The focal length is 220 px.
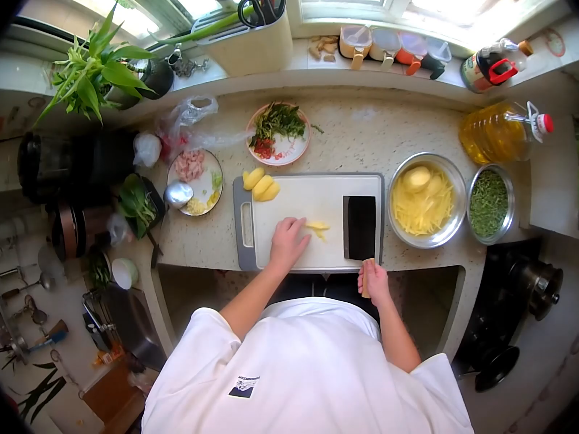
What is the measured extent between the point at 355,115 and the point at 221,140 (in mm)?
386

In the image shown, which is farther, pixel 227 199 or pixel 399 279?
pixel 399 279

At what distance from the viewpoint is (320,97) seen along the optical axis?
568 millimetres

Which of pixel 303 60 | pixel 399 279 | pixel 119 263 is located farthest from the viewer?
pixel 399 279

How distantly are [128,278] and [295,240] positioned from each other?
67.8 cm

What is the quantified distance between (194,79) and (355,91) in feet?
1.45

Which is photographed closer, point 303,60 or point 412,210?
point 303,60

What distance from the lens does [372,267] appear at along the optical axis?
21.94 inches

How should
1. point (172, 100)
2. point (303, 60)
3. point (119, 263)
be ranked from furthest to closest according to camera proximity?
point (119, 263) > point (172, 100) > point (303, 60)

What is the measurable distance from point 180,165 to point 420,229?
730mm

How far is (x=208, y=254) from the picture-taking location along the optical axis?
0.70m

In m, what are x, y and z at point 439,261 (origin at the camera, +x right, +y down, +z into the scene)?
(0.491, 0.149, 0.602)

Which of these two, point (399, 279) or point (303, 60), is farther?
point (399, 279)

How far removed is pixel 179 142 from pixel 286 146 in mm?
306

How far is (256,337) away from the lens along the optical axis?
1.189 ft

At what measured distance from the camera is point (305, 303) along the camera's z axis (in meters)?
0.56

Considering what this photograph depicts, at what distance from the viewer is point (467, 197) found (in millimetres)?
480

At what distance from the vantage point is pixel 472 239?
57.0 centimetres

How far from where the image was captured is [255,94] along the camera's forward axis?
0.56 m

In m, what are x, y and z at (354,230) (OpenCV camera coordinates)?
(0.178, 0.037, 0.598)

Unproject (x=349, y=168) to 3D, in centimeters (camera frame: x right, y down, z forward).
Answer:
(16.8, -13.7, 60.2)

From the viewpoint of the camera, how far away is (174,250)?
717 millimetres

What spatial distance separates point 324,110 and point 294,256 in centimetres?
41.8
